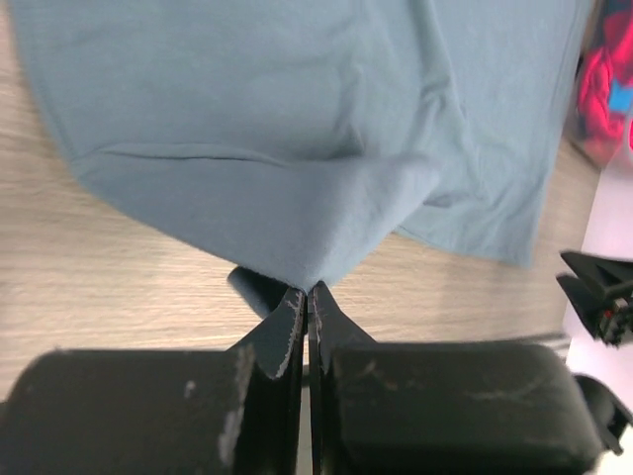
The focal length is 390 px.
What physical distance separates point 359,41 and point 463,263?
0.907 feet

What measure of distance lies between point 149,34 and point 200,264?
0.136m

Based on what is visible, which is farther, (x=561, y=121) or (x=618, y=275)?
(x=561, y=121)

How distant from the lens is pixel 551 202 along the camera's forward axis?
57.3 centimetres

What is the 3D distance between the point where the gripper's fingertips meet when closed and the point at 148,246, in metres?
0.128

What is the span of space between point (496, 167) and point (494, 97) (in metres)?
0.079

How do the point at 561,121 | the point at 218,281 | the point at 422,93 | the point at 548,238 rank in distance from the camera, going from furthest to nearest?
the point at 548,238
the point at 561,121
the point at 422,93
the point at 218,281

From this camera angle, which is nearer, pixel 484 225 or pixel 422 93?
pixel 422 93

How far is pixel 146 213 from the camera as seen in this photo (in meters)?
0.215

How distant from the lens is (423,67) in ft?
1.121

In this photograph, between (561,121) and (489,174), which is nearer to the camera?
(489,174)

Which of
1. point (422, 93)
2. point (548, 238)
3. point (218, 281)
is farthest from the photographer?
point (548, 238)

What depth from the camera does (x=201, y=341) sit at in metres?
0.265

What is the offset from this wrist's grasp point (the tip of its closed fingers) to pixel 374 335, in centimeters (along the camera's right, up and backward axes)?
(5.9, -7.5, -22.8)

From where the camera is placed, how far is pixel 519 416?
1.21 inches

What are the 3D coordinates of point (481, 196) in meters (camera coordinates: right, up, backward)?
(0.188, 0.050, -0.444)

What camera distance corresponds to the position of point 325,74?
28.2 centimetres

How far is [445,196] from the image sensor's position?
0.400 metres

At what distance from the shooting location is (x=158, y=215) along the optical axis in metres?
0.217

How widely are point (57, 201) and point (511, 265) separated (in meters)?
0.524

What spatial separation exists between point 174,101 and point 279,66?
7.6cm

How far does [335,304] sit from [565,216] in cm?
64.1

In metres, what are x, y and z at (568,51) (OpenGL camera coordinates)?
(0.335, 0.250, -0.512)

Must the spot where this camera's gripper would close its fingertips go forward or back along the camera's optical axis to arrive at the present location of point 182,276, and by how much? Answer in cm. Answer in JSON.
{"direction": "forward", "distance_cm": 9.8}

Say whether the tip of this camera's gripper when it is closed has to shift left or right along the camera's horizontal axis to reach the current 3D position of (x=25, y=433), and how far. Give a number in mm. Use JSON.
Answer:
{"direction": "left", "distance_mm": 19}

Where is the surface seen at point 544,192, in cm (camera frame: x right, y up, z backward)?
(32.0, 6.6, -54.3)

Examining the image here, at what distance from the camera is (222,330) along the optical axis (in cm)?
27.2
